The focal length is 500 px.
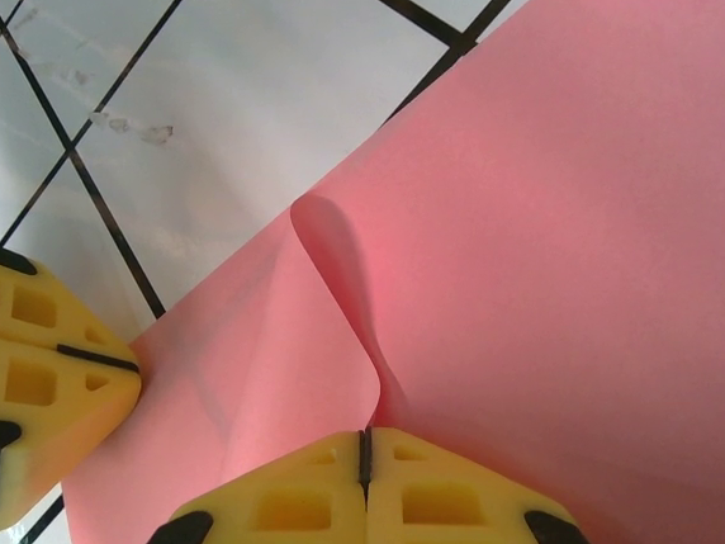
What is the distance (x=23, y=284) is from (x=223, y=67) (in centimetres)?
7.9

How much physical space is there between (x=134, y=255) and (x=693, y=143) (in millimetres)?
138

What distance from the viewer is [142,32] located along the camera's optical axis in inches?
6.64

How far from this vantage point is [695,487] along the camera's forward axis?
7.3 centimetres

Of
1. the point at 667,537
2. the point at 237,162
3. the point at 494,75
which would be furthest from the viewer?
the point at 237,162

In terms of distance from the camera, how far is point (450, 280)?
0.098 meters

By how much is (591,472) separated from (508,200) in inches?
1.94

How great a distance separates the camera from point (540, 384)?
86mm

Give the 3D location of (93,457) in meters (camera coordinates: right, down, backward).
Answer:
(-0.074, 0.051, -0.136)

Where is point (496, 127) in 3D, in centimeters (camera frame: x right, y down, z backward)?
(2.7, -2.9, -10.1)

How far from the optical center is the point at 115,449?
0.132 m

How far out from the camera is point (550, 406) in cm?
8.4

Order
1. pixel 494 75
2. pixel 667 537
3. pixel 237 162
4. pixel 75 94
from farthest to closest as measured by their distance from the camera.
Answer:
pixel 75 94, pixel 237 162, pixel 494 75, pixel 667 537

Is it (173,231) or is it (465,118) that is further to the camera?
(173,231)

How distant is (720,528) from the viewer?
0.072 m

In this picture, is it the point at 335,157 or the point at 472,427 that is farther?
the point at 335,157

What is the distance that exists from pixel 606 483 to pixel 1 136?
239mm

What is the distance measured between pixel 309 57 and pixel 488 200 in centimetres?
6.5

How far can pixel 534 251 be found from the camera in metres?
0.091

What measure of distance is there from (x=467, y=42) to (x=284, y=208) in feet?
0.183

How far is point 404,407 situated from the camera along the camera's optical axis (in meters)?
0.097

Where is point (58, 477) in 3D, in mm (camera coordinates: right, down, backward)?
(-70, 47, -113)

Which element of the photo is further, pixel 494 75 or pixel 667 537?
pixel 494 75
